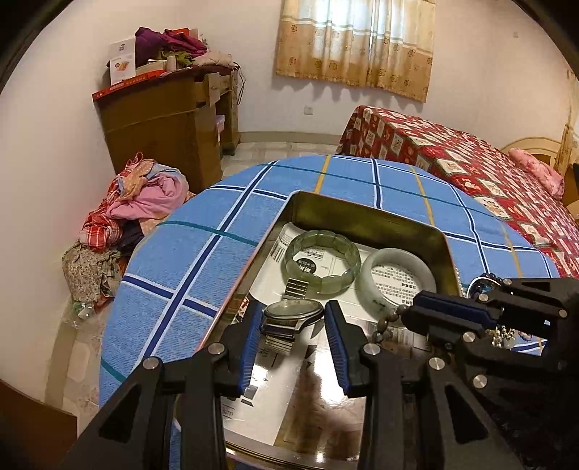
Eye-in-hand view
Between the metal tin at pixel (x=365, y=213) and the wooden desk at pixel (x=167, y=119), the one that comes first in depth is the metal tin.
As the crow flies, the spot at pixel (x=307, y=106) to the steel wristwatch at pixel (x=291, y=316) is 219.5 centimeters.
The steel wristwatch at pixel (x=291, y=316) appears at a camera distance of 11.5 centimeters.
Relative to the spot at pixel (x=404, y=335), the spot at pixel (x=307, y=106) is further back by 165.7 centimeters.
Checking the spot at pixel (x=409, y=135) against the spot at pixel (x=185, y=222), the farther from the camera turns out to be the spot at pixel (x=409, y=135).
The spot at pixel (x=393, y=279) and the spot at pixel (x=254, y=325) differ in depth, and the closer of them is the spot at pixel (x=254, y=325).
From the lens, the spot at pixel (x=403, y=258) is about 19.3 centimeters away.
